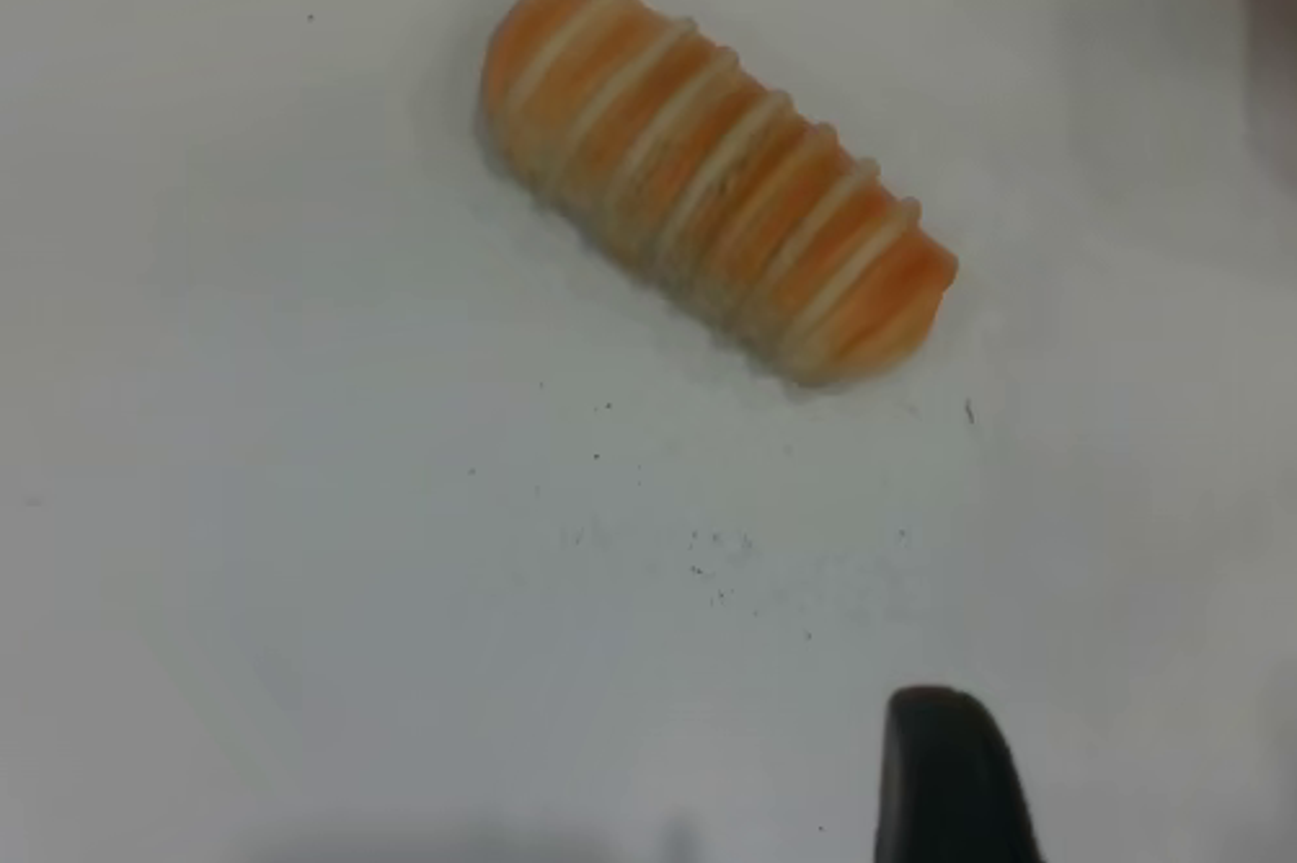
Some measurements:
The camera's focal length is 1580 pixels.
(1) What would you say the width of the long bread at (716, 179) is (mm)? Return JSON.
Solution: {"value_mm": 63}
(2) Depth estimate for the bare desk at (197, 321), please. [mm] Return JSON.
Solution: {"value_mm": 436}
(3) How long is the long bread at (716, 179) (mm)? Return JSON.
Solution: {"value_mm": 144}
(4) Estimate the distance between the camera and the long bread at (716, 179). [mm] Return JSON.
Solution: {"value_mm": 416}
